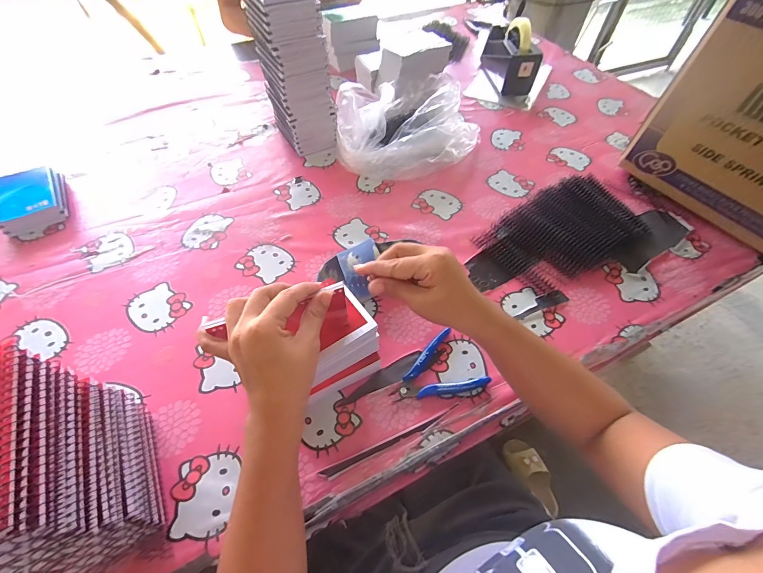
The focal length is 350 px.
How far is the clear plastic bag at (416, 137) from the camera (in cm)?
70.2
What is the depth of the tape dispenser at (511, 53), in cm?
86.4
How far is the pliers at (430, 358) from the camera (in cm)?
43.5
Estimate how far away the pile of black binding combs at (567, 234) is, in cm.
58.1
